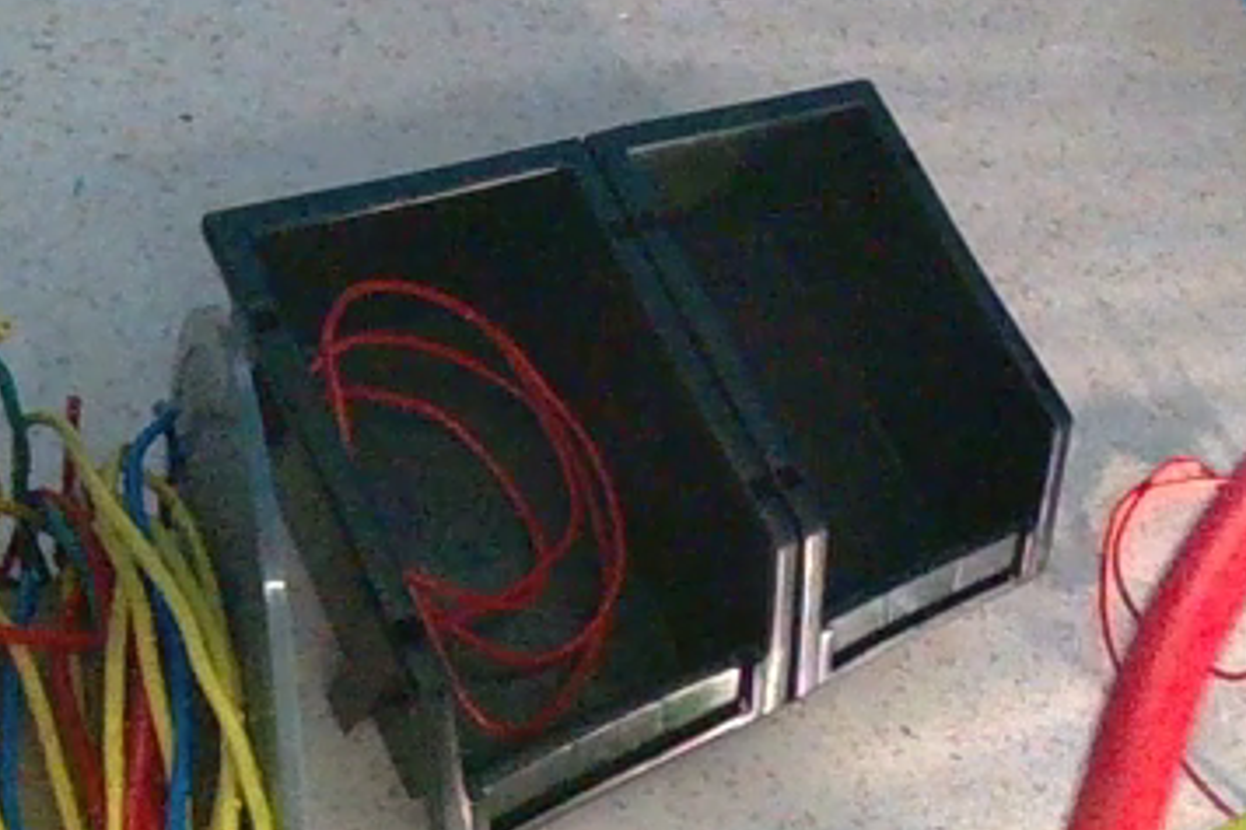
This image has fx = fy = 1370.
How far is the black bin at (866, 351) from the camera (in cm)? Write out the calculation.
True size ≈ 17.9 cm
Edges: (765, 104), (952, 606)
Size in pixels = √((952 - 765)² + (606 - 104)²) = 536 px
Depth = focal length · true size / size in pixels = 1370 · 17.9 / 536 = 45.8 cm
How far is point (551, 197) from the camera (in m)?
0.415
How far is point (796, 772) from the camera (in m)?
0.448
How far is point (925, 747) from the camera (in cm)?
47.2
